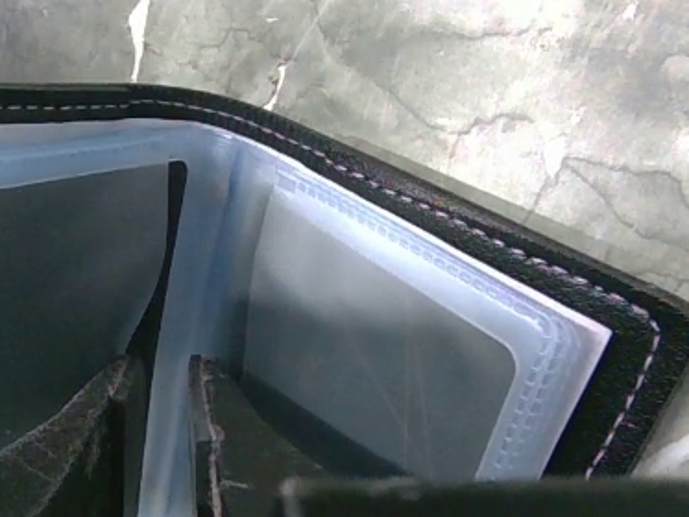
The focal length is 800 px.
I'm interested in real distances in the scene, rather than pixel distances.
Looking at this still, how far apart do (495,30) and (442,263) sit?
3.2 cm

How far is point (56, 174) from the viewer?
10.7cm

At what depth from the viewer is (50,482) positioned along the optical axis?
0.08 m

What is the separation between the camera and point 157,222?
0.12 metres

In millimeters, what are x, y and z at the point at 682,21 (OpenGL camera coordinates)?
(37, 27, -100)

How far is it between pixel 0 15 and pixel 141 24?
5.2cm

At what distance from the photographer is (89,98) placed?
0.12 m

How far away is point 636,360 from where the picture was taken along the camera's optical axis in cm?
10.3

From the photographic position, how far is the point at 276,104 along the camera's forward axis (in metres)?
0.14

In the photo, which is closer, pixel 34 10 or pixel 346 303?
pixel 346 303

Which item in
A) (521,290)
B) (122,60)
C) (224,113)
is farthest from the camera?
(122,60)

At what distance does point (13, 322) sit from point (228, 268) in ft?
0.12

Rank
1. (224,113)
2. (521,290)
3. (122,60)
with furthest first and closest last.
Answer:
(122,60)
(224,113)
(521,290)

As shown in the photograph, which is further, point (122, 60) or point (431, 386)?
point (122, 60)

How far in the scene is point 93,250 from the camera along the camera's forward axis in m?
0.12

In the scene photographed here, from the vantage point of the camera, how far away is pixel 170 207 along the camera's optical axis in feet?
0.41

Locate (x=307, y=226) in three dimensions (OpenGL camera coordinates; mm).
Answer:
(-6, 5, -123)

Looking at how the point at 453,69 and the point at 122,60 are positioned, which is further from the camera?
the point at 122,60

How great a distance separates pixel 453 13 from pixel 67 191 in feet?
0.19

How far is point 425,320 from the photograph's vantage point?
11.3 centimetres

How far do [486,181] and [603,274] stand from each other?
0.069ft

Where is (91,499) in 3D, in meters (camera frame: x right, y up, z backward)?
(-0.029, -0.028, -0.089)

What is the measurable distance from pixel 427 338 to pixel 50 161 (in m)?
0.06
